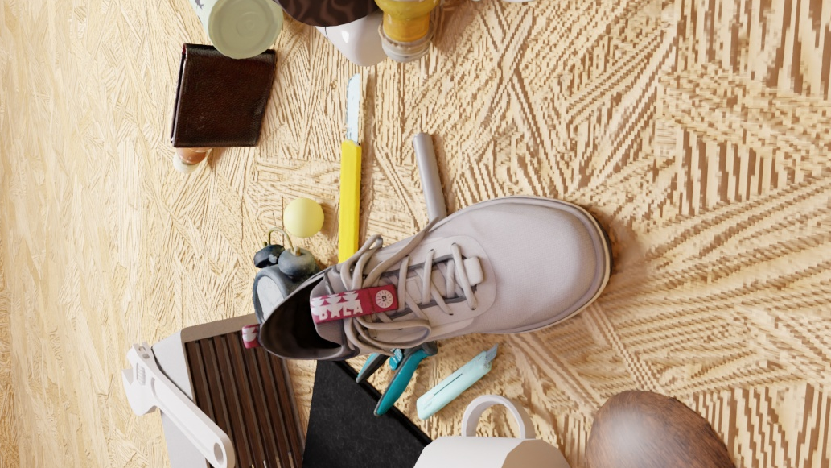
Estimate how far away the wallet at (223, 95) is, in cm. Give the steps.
Endpoints: (176, 94), (270, 94)
True size ≈ 10.1 cm
Apparent size = 270 − 176 = 94 px
Focal length ≈ 740 px
Depth = focal length × true size ÷ apparent size = 740 × 10.1 ÷ 94 = 79.5 cm
